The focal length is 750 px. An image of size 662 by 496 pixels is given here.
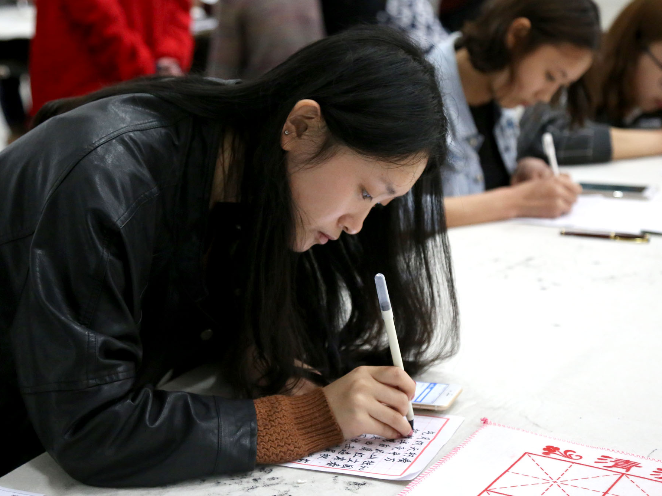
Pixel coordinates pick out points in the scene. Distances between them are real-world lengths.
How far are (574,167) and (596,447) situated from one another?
1.59 metres

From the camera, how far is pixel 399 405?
2.94 ft

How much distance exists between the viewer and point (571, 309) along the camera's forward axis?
130 cm

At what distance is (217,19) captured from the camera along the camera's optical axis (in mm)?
2288

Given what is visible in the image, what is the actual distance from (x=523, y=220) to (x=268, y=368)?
984 mm

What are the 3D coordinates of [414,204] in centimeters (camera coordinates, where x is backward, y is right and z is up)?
(-110, 12, 6)

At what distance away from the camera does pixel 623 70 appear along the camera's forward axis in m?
2.49

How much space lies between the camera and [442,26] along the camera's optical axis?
3.13 meters

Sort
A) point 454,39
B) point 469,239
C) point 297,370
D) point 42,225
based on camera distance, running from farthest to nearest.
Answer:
point 454,39 > point 469,239 > point 297,370 > point 42,225

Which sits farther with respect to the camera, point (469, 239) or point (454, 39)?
point (454, 39)

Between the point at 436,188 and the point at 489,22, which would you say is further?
the point at 489,22

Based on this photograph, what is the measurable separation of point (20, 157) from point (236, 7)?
1411mm

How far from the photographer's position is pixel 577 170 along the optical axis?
2.29m

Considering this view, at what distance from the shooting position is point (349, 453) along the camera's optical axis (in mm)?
888

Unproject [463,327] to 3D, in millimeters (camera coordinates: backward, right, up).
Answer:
(-1247, 220, -132)

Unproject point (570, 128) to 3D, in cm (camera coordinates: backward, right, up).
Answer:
(-221, 70, 35)

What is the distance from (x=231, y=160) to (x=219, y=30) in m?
1.38

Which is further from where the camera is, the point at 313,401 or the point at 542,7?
the point at 542,7

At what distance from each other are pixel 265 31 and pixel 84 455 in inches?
63.3

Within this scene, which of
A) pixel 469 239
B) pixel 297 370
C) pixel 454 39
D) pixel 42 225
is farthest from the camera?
pixel 454 39

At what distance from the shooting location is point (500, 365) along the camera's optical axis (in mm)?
1101

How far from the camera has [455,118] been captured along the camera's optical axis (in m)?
1.65

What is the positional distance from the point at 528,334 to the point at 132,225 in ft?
2.21
